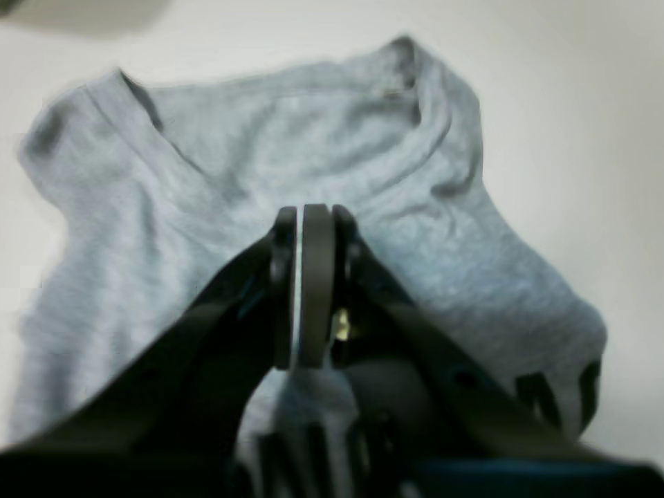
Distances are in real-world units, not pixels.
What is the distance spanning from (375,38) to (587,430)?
26.2 cm

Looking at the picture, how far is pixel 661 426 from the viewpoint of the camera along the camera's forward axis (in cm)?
16.6

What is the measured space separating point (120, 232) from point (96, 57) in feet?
0.492

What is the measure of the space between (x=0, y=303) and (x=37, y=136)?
0.097 metres

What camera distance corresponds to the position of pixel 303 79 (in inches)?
8.68

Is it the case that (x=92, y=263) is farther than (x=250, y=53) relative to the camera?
No

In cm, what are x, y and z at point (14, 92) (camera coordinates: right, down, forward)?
(-20.1, -9.9, 22.7)

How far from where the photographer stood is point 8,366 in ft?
0.513

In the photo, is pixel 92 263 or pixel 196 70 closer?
pixel 92 263

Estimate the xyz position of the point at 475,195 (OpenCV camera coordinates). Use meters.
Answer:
(0.076, -0.028, 0.203)

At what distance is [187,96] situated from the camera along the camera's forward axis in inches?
8.58

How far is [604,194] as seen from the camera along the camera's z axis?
21.8cm

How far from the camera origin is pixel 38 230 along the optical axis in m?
0.187

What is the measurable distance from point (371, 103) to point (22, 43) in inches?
9.65

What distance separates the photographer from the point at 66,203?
0.191 meters

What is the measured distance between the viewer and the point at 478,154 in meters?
0.220

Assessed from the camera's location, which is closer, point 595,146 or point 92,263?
point 92,263

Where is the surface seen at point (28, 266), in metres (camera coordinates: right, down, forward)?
(-0.150, 0.009, 0.178)

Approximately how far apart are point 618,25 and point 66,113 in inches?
15.77

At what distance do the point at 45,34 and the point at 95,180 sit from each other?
15.0 centimetres

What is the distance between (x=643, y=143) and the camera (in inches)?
9.46
